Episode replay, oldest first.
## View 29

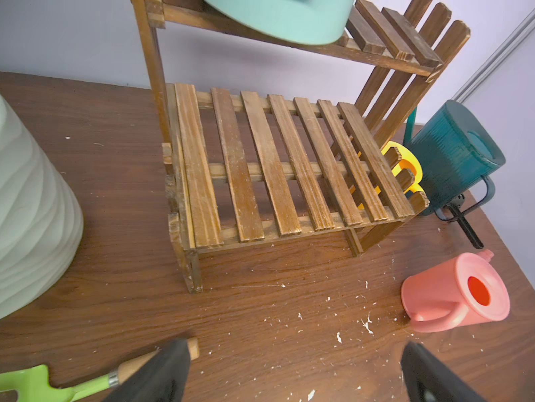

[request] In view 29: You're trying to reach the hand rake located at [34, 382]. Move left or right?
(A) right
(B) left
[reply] B
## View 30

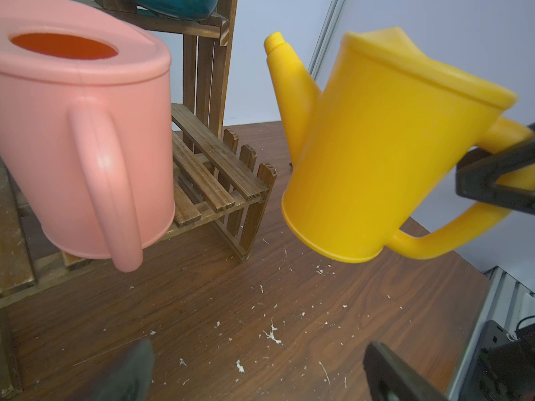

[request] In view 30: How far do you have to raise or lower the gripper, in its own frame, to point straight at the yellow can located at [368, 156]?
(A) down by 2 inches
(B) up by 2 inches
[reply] B
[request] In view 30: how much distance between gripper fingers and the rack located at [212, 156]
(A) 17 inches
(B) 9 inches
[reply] B
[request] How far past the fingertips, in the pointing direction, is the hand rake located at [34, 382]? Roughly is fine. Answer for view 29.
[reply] 3 inches
